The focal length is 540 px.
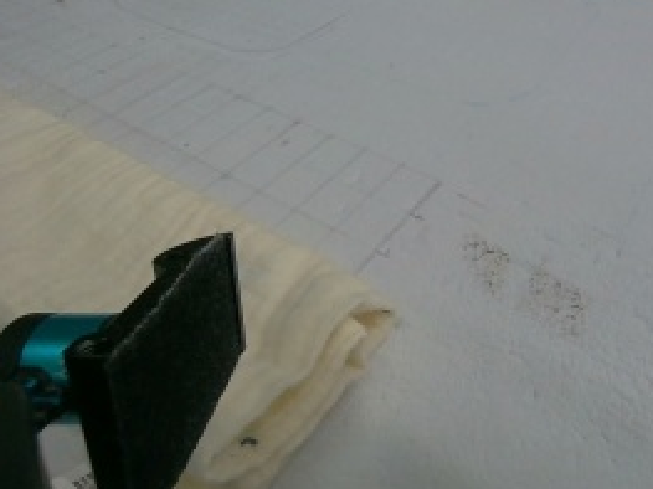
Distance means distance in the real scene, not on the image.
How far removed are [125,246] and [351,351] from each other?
0.08 m

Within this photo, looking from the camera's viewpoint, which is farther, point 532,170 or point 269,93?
point 269,93

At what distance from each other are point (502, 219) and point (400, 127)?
0.07 metres

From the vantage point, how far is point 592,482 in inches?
5.36

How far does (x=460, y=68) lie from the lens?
28.8 cm

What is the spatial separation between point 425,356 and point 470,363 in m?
0.01

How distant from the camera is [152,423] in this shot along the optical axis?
7.3cm

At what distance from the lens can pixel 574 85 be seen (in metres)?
0.27

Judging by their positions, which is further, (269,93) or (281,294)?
(269,93)

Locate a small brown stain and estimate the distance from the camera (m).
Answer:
(532, 279), 0.185 m

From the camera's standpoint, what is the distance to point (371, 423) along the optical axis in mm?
154

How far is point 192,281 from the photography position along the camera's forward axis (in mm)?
87

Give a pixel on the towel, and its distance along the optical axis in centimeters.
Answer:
(1, 192), 20.6 centimeters

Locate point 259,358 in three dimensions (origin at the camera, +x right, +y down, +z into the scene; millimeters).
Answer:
(-18, 32, 154)

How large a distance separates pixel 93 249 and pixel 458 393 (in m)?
0.12

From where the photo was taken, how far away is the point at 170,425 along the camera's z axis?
0.254 feet

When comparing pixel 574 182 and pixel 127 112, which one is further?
pixel 127 112

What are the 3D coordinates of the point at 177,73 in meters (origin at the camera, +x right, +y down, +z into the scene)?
(-0.078, -0.091, 0.298)

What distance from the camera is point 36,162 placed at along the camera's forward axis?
21.5 centimetres
